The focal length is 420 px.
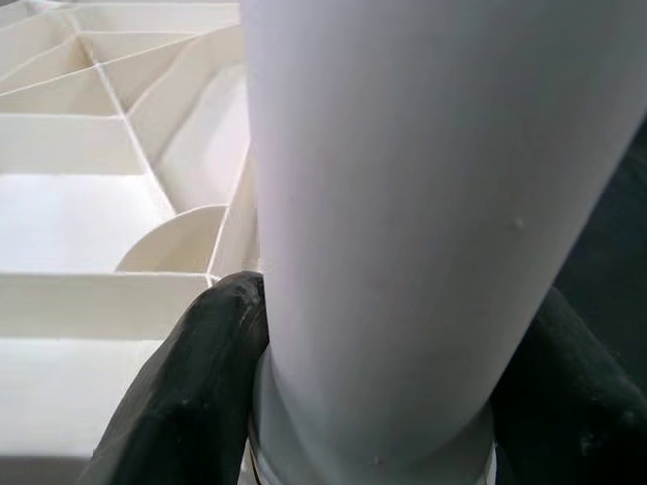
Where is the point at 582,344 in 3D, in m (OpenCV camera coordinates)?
(0.037, 0.015, 0.059)

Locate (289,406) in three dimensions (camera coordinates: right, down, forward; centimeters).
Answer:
(-0.5, 2.5, 6.4)

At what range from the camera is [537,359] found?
0.06 metres

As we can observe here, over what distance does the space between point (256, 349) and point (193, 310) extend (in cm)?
1.3

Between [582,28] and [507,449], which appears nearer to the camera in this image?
[582,28]

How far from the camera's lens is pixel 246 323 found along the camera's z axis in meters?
0.07

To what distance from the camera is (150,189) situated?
0.23 m

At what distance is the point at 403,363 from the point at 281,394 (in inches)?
0.91

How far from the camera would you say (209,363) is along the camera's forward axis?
60 mm

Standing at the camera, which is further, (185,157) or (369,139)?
(185,157)

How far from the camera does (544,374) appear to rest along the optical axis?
0.06 meters

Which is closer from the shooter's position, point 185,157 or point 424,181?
point 424,181

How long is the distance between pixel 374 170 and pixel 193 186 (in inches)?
7.66

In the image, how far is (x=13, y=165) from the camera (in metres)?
0.24

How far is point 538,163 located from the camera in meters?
0.04

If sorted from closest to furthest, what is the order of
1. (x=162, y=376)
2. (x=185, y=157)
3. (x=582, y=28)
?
(x=582, y=28), (x=162, y=376), (x=185, y=157)

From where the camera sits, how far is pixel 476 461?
6.4 centimetres

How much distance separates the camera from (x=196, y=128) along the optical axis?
11.02 inches

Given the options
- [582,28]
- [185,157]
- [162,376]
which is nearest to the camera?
[582,28]

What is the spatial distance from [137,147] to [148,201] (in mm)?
55

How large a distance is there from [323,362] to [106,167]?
0.23m

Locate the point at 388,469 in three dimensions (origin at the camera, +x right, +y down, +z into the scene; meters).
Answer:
(0.009, 0.033, 0.061)
